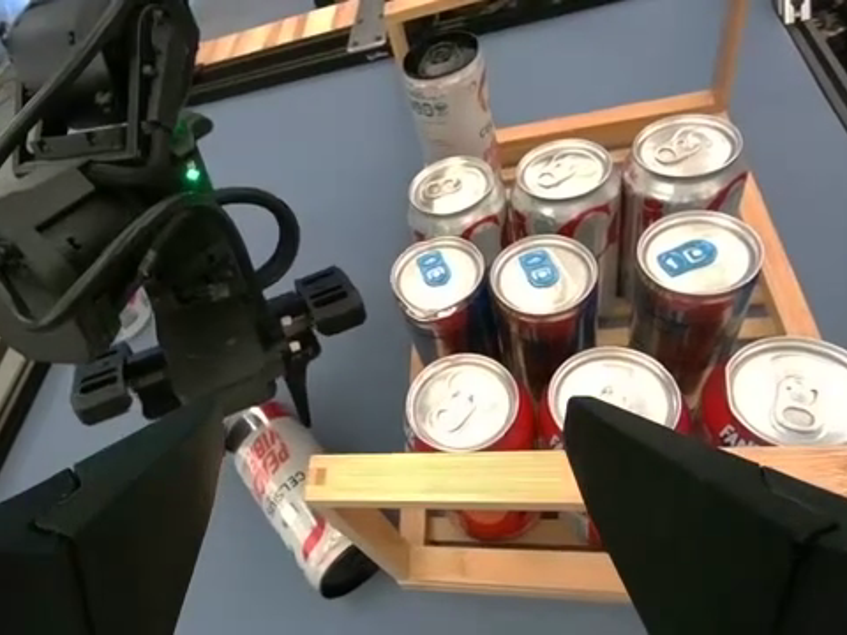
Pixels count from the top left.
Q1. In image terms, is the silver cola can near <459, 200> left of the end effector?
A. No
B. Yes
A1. A

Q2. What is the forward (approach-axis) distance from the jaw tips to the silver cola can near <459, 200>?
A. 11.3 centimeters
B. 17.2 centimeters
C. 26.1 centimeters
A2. C

